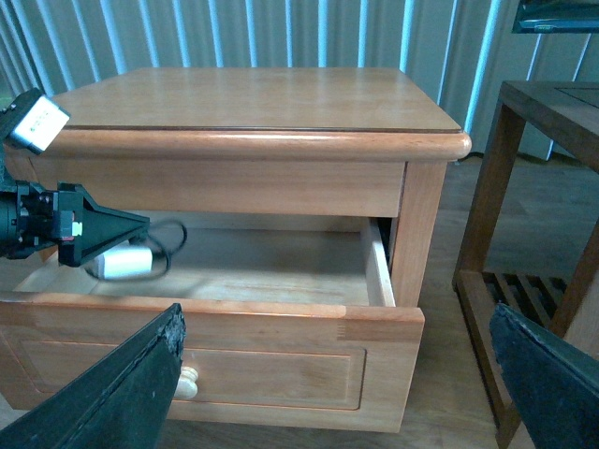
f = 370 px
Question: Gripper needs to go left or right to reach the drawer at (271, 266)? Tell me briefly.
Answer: To line up with the drawer at (271, 266), the gripper must shift left.

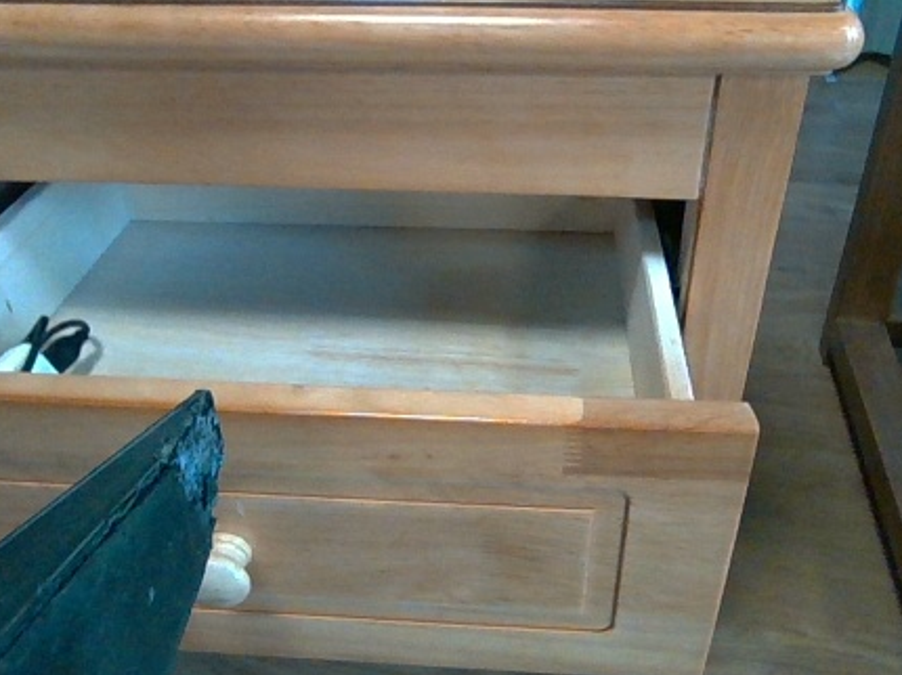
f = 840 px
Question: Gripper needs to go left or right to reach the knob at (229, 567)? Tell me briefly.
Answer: To line up with the knob at (229, 567), the gripper must shift left.

